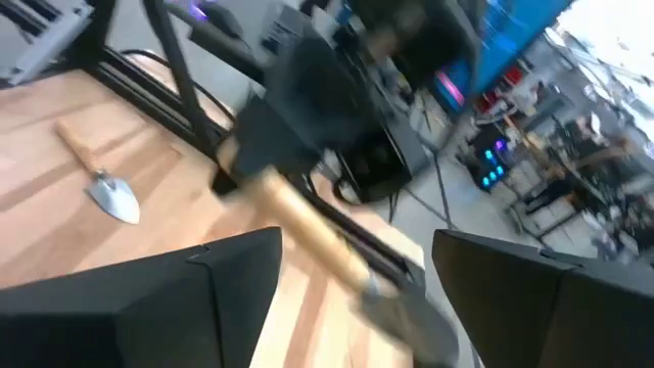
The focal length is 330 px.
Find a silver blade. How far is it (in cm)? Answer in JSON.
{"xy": [109, 190], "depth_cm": 42.9}
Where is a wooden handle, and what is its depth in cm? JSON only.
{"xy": [83, 152], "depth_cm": 43.8}
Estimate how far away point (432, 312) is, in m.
0.157
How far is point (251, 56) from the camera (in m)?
0.803
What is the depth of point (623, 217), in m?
4.216
